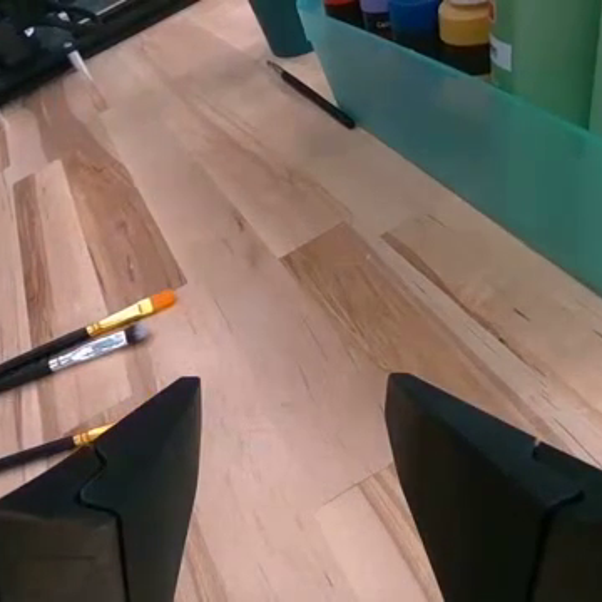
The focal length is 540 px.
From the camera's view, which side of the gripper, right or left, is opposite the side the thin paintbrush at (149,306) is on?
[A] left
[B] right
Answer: B
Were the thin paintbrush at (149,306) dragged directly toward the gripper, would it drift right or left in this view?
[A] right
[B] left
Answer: A
